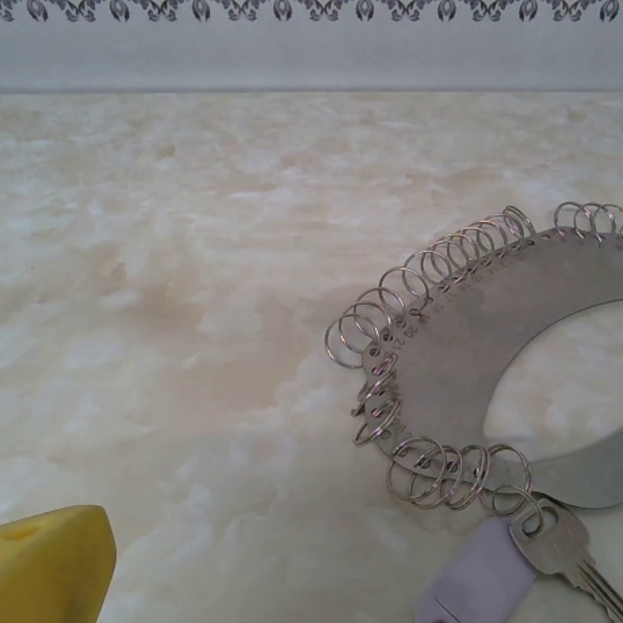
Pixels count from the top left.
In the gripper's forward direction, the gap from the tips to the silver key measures 5.1 cm.
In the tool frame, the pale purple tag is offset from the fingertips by 2.6 cm right, 7.1 cm down and 3.7 cm forward.
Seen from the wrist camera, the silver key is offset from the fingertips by 5.7 cm right.
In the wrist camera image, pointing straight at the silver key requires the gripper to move down.
